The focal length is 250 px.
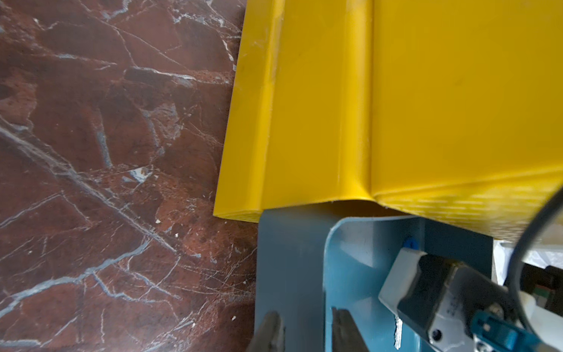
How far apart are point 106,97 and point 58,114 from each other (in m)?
0.03

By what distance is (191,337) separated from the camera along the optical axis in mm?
189

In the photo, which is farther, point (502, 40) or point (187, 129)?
point (187, 129)

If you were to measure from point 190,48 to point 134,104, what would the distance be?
0.07 metres

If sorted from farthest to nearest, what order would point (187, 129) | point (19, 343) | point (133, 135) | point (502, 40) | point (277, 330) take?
1. point (187, 129)
2. point (133, 135)
3. point (19, 343)
4. point (277, 330)
5. point (502, 40)

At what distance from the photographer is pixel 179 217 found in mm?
197

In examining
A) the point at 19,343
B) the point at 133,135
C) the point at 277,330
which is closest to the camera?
the point at 277,330

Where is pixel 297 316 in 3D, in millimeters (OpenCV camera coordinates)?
(7, 53, 100)

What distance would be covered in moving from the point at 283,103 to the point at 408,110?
3.15 inches

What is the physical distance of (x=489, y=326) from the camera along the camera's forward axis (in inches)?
3.11

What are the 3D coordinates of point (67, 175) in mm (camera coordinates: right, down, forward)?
(-127, 0, 167)

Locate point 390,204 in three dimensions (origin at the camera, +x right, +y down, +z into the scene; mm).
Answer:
(39, 10, 86)

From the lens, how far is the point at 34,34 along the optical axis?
0.17m

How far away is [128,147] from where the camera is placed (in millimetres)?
187

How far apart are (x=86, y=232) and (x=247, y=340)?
13.8cm

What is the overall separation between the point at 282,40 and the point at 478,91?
0.416ft

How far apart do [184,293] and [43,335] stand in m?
0.07

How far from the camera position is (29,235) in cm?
15.5

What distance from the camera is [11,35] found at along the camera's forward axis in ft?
0.54

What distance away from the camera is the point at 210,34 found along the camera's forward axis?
0.770ft

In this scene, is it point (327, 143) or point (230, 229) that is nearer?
point (327, 143)

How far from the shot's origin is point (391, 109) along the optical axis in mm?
82

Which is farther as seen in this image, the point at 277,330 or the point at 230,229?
the point at 230,229
